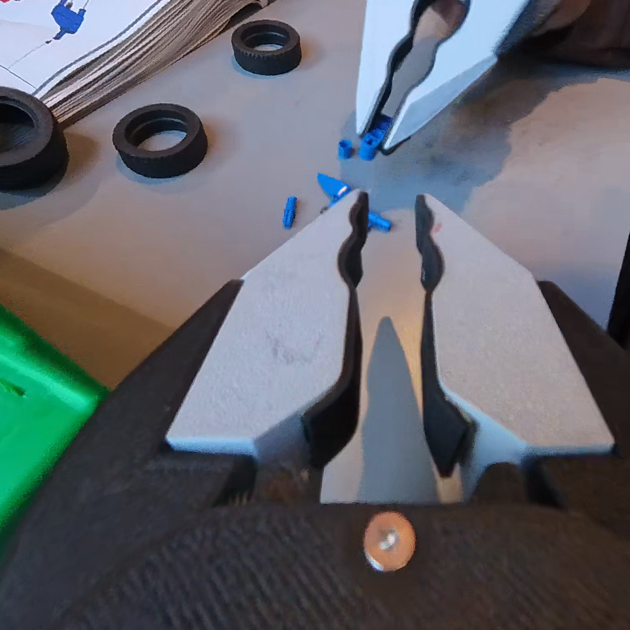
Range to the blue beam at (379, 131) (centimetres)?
The depth is 19.0cm.
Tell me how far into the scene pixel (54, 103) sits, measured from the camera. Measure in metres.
Roughly 0.239m from the viewpoint.
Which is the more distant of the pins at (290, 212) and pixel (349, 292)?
It's the pins at (290, 212).
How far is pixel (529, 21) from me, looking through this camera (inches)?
Approximately 6.1in.
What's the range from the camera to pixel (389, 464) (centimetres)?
That's 16.6cm.
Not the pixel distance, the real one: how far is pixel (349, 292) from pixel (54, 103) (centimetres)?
About 23.0cm, straight-line.
